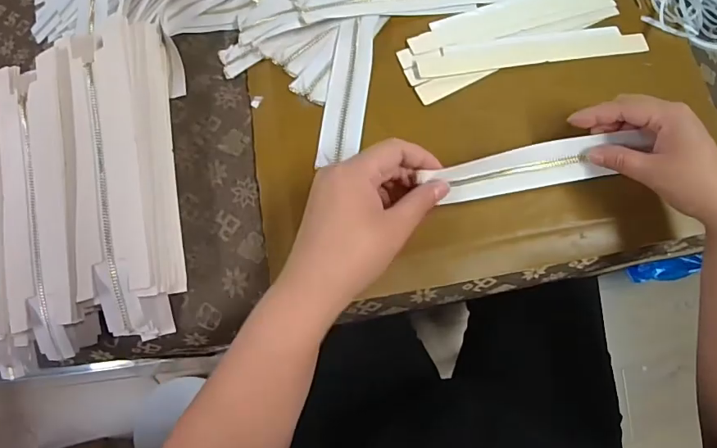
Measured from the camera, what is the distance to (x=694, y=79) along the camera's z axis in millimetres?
398

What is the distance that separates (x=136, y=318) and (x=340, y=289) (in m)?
0.166

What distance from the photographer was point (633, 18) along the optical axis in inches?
16.22

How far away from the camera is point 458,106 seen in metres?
0.397

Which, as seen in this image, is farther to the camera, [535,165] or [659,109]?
[535,165]

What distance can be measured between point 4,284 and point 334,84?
323 millimetres

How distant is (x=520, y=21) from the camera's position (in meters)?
0.413

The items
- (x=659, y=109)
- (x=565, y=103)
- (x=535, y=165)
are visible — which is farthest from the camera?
(x=565, y=103)

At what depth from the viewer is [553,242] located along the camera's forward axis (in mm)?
375

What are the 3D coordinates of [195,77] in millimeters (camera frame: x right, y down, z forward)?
(-147, -134, 428)

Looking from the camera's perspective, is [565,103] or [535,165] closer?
[535,165]

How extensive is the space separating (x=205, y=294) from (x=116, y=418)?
0.973 m

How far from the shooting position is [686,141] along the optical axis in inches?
11.12

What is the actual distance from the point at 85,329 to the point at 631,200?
458mm

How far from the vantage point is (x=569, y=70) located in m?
0.402

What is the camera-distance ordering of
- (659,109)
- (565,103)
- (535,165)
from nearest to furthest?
(659,109) → (535,165) → (565,103)

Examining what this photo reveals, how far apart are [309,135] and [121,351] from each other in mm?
240

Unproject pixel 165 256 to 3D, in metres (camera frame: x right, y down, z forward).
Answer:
(-0.147, 0.023, 0.363)

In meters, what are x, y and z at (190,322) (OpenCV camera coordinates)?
(-0.132, 0.076, 0.376)

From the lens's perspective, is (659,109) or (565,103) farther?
(565,103)

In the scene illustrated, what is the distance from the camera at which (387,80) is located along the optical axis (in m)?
0.403

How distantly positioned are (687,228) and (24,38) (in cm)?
71.7

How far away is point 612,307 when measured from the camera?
0.995 metres
